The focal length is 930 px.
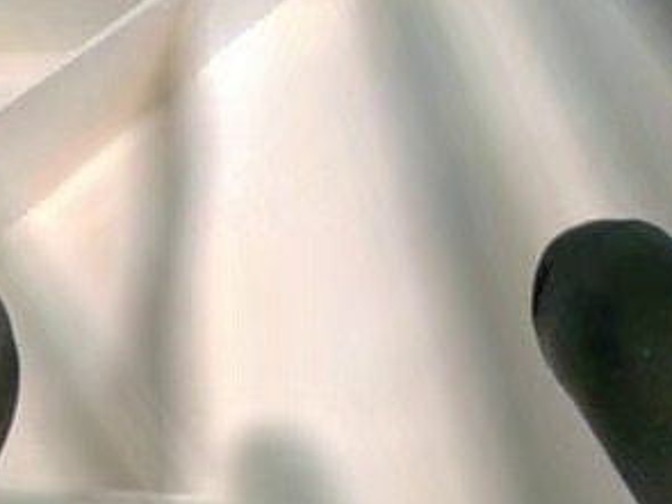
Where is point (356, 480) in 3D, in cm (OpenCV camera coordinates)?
(0.3, 3.5, 14.6)

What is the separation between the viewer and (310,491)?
0.143 metres

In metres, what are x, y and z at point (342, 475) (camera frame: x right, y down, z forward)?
(0.001, 0.034, 0.146)

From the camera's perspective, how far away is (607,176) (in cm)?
18.3

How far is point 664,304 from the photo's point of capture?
8.8cm

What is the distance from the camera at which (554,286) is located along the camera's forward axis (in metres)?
0.105

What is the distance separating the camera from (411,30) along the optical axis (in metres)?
0.232

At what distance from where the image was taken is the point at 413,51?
0.744 feet

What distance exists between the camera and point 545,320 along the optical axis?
10.7 cm

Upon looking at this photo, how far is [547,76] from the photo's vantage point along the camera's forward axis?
207 mm

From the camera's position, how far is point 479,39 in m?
0.221
